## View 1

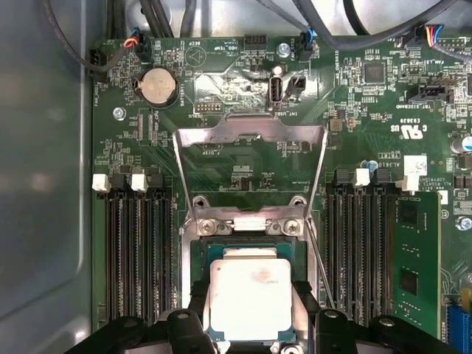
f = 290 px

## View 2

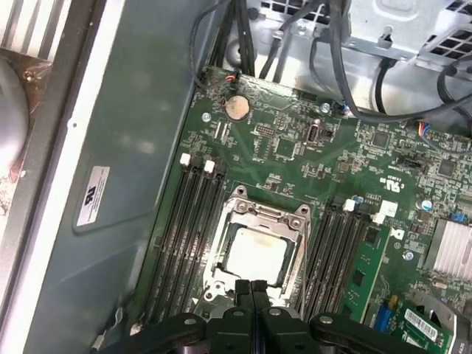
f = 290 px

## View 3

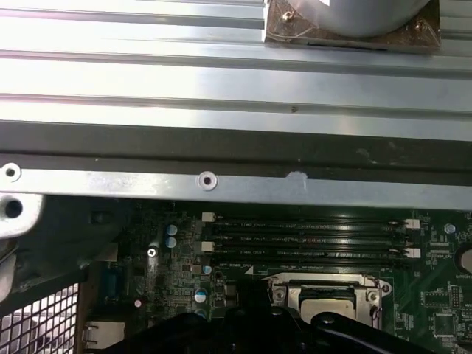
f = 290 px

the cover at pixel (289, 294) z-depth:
8.2 in
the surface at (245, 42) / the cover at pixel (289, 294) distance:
8.5 in
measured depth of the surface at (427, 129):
10.2 in
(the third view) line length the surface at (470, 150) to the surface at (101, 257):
7.8 in
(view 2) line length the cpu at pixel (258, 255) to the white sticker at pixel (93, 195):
5.6 in
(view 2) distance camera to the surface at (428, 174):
9.5 in
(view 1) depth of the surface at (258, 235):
6.4 in
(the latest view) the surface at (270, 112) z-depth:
10.2 in
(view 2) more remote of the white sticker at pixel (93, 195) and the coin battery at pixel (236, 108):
the coin battery
